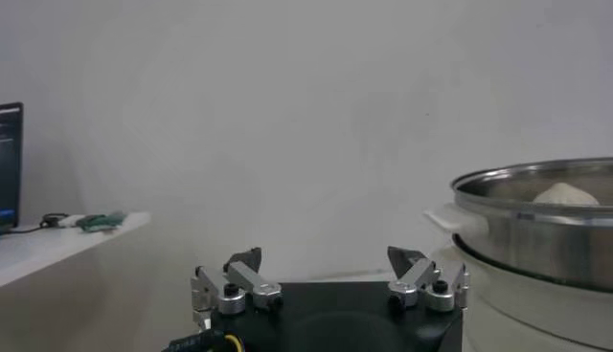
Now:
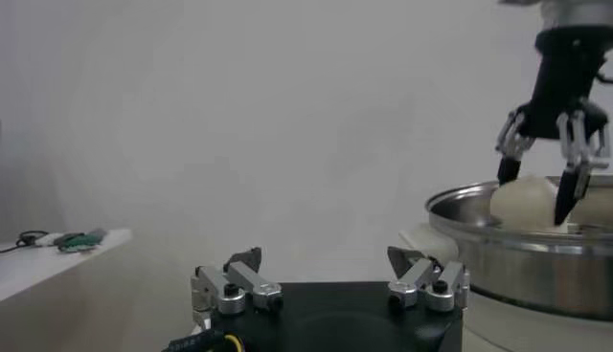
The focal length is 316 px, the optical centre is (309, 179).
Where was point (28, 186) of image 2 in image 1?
[49, 171]
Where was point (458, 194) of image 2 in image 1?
[485, 176]
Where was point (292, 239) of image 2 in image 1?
[308, 226]
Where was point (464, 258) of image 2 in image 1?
[494, 235]
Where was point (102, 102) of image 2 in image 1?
[121, 88]
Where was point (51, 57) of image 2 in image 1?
[71, 43]
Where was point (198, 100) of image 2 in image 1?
[216, 86]
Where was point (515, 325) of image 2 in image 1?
[549, 303]
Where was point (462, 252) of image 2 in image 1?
[492, 228]
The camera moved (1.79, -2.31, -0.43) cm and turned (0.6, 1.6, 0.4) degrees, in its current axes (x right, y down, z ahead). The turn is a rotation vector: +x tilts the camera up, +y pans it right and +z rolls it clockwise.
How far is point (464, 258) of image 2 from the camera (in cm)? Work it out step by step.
Same point in image 1: (494, 235)
Lens distortion: small
With the camera's turn undone = (494, 235) rotated by (-0.6, -1.6, -0.4) degrees = (483, 236)
Parallax in y = 236 - 258 = -22 px
Pixels from centre = 236 - 179 = 57 px
Depth = (focal length * move down - pixels from centre * move ahead) / parallax = (316 * (-2.31) - 57 * (-0.43)) / (-22) = (-729.96 - (-24.51)) / (-22) = -705.45 / (-22) = 32.1 cm
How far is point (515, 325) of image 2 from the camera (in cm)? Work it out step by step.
Same point in image 1: (549, 303)
Lens distortion: small
With the camera's turn undone = (549, 303) rotated by (-0.6, -1.6, -0.4) degrees = (537, 303)
Parallax in x = 537 - 515 = 22 px
Pixels from centre = 537 - 309 = 228 px
Depth = (focal length * move right - pixels from centre * move ahead) / parallax = (316 * 1.79 - 228 * (-0.43)) / 22 = (565.64 - (-98.04)) / 22 = 663.68 / 22 = 30.2 cm
